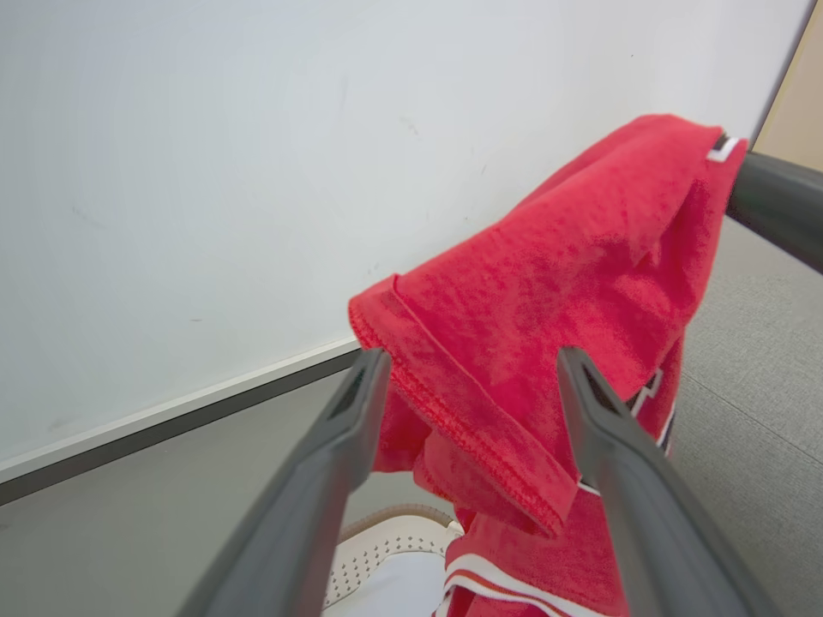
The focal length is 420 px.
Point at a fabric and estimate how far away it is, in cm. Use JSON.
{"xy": [583, 275], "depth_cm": 12.6}
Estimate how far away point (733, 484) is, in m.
0.38
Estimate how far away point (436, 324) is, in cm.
12.5
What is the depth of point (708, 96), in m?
1.11
